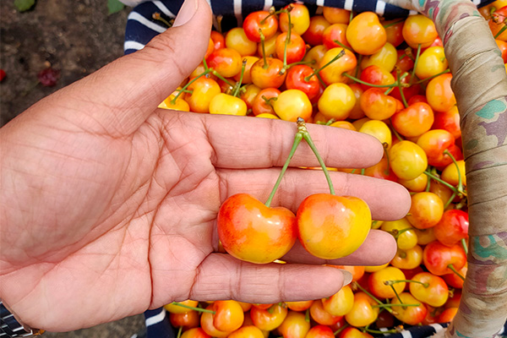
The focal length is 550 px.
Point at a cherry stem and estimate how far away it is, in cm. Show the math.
Location: (315, 152)
Opposite edges: (297, 117), (335, 193)
Span in pixels = √((335 - 297)² + (193 - 117)²) = 85 px
Physical span ≈ 3.0 cm
Distance = focal length × physical span / span in pixels = 550 × 3.0 / 85 = 19.4 cm
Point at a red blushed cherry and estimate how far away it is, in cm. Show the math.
Location: (255, 229)
Opposite edges: (217, 217), (294, 242)
Span in pixels = √((294 - 217)² + (242 - 217)²) = 81 px
Physical span ≈ 2.7 cm
Distance = focal length × physical span / span in pixels = 550 × 2.7 / 81 = 18.3 cm
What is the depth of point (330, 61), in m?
0.26
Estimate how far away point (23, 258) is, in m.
0.18
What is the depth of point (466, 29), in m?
0.20
